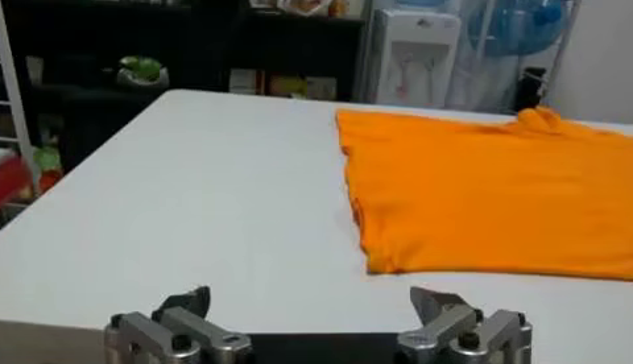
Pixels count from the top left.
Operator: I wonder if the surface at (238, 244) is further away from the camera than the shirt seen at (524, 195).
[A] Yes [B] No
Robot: B
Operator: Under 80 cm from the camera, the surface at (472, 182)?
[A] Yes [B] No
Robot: A
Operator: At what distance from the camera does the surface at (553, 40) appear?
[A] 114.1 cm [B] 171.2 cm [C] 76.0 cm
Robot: B
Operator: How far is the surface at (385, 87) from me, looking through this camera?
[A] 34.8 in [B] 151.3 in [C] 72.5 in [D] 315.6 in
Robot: C
